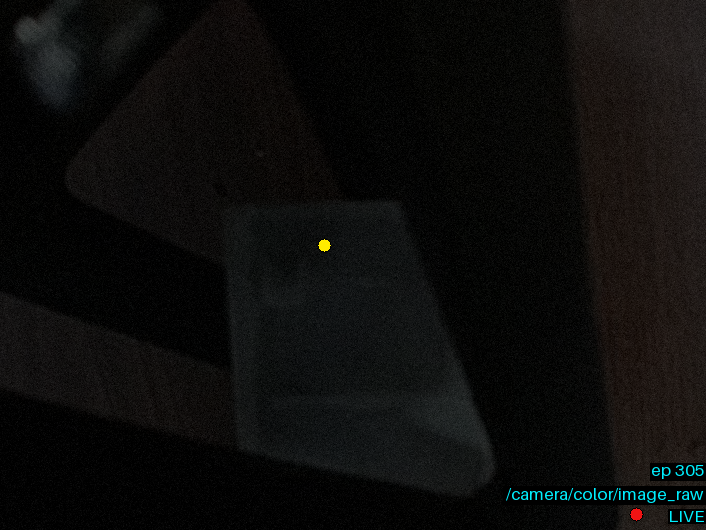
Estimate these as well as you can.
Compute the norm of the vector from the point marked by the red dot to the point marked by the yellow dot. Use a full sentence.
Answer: The vector from the point marked by the red dot to the point marked by the yellow dot has a length of 11.2 cm.
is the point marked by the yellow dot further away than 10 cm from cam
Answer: nope
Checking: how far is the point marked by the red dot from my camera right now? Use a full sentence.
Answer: The camera is separated from the point marked by the red dot by 14.1 cm.
